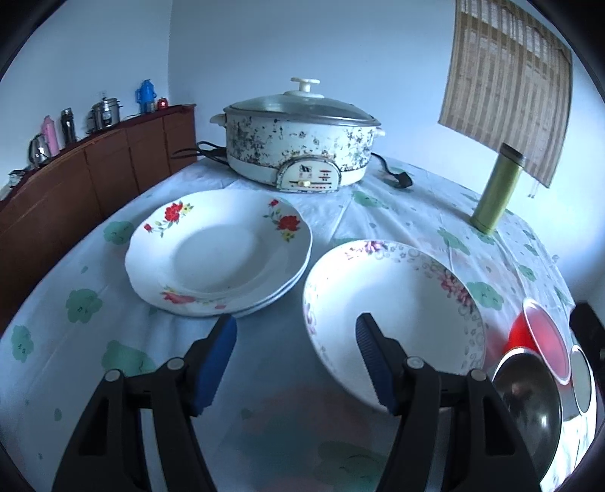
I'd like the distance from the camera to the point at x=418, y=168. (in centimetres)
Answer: 56.5 cm
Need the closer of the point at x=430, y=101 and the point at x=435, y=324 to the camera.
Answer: the point at x=435, y=324
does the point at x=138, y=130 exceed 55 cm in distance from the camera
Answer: yes
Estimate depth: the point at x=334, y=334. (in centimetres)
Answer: 18.1 cm
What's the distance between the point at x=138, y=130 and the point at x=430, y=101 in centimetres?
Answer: 221.9 cm
